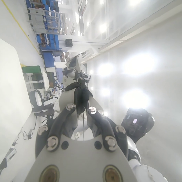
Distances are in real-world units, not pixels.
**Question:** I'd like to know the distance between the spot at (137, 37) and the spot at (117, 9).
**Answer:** 8.6 feet

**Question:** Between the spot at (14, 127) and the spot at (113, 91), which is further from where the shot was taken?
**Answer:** the spot at (113, 91)

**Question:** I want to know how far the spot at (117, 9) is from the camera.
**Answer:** 18.2 feet

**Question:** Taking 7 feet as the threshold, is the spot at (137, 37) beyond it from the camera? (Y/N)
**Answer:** Y

